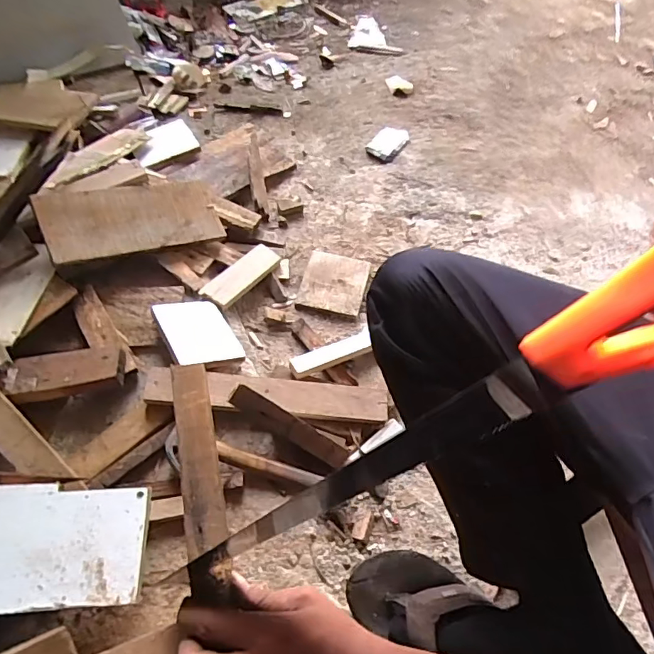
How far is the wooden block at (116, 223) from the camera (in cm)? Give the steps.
Edges: (40, 231), (210, 202)
Actual size: about 29.7 cm
Size in pixels = sqrt((210 - 40)^2 + (231 - 202)^2) = 172 px
Focal length: about 490 px
Distance from the camera = focal length * actual size / size in pixels = 490 * 29.7 / 172 = 84.6 cm
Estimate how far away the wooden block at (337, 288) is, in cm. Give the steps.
Edges: (302, 277), (365, 291)
Actual size: about 12.1 cm
Size in pixels = sqrt((365 - 302)^2 + (291 - 277)^2) = 65 px
Distance from the camera = focal length * actual size / size in pixels = 490 * 12.1 / 65 = 91.2 cm
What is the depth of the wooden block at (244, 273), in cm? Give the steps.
Edges: (211, 301), (274, 251)
Actual size: about 14.3 cm
Size in pixels = sqrt((274 - 211)^2 + (301 - 251)^2) = 80 px
Distance from the camera = focal length * actual size / size in pixels = 490 * 14.3 / 80 = 87.6 cm
